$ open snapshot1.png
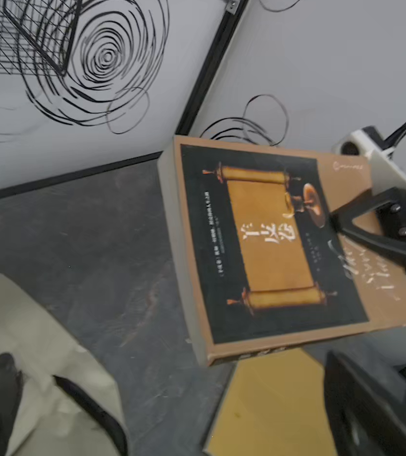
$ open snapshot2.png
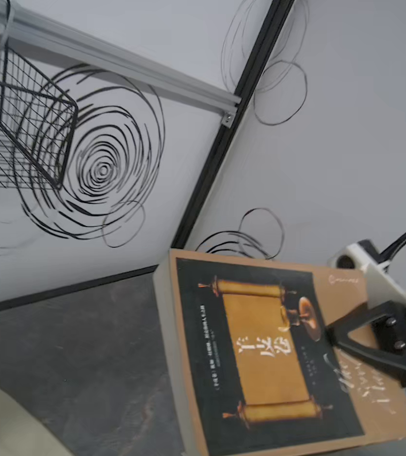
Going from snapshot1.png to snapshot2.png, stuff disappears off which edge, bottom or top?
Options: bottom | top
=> bottom
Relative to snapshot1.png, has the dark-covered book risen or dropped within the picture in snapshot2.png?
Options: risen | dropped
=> dropped
